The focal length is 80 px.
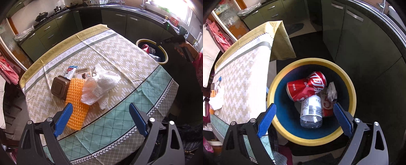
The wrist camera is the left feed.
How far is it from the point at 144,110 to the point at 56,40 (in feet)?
6.04

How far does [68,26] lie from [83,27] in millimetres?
355

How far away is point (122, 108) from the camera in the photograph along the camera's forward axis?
0.20 m

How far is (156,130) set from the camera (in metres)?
0.05

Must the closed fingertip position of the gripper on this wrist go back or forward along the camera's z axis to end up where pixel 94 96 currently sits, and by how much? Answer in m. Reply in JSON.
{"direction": "forward", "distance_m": 0.050}

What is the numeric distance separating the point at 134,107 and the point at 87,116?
14.8cm

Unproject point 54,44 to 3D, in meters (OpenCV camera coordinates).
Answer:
(-1.010, -0.848, 1.323)

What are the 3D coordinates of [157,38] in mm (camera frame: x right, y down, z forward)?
(533, -418, 495)

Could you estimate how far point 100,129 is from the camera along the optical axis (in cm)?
18.3

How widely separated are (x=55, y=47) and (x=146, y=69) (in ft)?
1.45

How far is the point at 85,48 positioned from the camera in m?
0.33

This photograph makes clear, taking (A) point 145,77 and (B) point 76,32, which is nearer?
(A) point 145,77

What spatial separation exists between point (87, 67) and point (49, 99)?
0.18 meters

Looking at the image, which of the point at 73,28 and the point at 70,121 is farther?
the point at 73,28

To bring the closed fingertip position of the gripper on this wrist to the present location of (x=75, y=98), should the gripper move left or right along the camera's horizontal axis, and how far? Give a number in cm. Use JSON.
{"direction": "left", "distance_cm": 6.4}

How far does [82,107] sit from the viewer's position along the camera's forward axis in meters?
0.18

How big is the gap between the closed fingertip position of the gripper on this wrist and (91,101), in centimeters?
5.4

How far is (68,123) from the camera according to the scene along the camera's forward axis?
16.3cm

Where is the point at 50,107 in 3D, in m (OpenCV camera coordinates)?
(-0.174, 0.084, 0.220)

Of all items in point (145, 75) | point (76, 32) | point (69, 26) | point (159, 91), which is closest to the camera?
point (159, 91)

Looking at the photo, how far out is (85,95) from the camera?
180 mm

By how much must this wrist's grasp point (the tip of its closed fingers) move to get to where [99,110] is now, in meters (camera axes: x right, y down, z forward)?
(-0.004, 0.041, 0.077)

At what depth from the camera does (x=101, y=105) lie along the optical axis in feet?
0.64

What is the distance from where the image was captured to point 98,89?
181 millimetres

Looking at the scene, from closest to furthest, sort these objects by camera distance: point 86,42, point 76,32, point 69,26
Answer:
point 86,42
point 69,26
point 76,32

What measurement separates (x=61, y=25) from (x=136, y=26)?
141.5 cm

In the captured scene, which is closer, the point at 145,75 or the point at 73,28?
the point at 145,75
